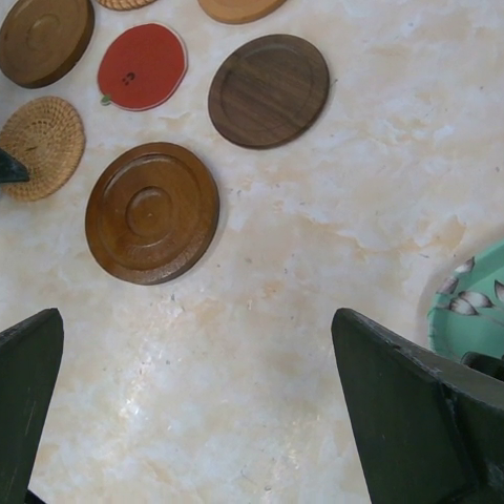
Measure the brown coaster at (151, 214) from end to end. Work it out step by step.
Actual size ≈ 10.8 cm
Endpoints: (120, 278), (185, 149)
Size in the image = √((185 - 120)² + (278 - 149)²) = 144 px
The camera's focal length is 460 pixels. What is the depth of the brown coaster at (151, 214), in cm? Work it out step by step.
Distance = focal length · actual size / size in the image = 460 · 10.8 / 144 = 34.5 cm
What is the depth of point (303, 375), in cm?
28.4
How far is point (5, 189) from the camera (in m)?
0.416
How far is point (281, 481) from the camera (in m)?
0.275
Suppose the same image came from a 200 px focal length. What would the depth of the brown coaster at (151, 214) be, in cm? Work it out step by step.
Distance = focal length · actual size / size in the image = 200 · 10.8 / 144 = 15.0 cm
